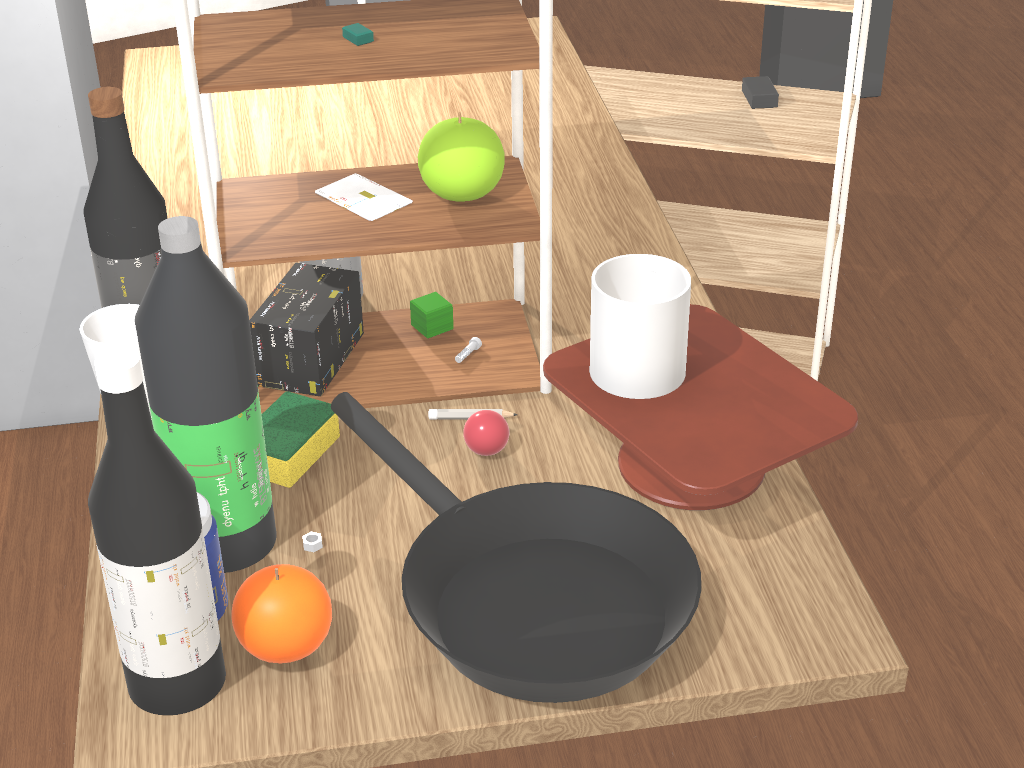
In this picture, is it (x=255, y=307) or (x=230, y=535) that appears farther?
(x=255, y=307)

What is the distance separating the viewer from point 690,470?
1.291 meters

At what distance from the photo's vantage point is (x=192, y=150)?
78.36 inches

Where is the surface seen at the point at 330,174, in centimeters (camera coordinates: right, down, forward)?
(-18.0, -20.8, 154.6)

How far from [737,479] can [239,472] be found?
0.408 m

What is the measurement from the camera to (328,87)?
2.146 metres

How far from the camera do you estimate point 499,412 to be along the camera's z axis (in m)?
1.494

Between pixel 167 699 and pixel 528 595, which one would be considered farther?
pixel 528 595

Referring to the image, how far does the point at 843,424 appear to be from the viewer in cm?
134.1

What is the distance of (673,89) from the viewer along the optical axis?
9.069 feet

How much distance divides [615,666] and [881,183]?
2.586 m

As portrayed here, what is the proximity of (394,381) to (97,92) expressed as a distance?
15.43 inches

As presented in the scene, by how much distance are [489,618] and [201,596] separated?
244 millimetres

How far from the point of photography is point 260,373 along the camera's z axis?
1531mm

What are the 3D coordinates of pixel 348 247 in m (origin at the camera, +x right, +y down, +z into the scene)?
(-0.150, -0.125, 1.426)

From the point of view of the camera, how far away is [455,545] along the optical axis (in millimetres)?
1317
